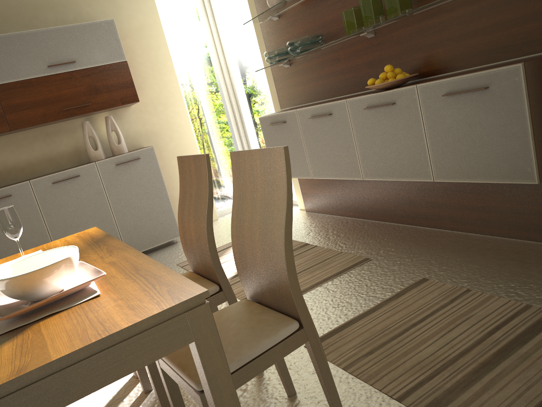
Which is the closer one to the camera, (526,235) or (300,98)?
(526,235)

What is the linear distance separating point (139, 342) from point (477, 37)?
2.47 metres

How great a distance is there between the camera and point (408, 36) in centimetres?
299

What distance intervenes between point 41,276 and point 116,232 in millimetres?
3436

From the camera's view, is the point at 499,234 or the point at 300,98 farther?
the point at 300,98

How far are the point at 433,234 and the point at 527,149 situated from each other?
1.14m

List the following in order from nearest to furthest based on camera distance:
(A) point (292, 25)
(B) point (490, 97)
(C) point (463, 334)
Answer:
(C) point (463, 334)
(B) point (490, 97)
(A) point (292, 25)

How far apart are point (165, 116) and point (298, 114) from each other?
1931 mm

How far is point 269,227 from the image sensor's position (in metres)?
1.53

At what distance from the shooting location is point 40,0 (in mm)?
4380

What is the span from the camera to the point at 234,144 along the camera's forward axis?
18.4ft

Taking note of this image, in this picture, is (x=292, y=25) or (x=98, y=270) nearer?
(x=98, y=270)

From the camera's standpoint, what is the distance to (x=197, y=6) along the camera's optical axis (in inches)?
207

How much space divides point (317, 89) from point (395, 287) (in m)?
1.97

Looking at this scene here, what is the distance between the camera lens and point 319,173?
12.1 ft

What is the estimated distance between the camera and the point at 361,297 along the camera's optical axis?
8.53 ft

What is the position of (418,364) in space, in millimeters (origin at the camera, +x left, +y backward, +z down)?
(-596, -1891, 649)

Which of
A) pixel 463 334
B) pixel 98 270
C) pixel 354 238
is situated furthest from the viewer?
pixel 354 238

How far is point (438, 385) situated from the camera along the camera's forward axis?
5.74ft

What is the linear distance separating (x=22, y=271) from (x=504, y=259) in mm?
2376

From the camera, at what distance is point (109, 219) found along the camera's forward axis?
4483 millimetres

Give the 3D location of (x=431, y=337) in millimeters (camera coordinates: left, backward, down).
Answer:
(-700, -2052, 587)

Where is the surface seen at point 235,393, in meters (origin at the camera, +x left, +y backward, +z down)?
(0.09, -1.12, 0.45)
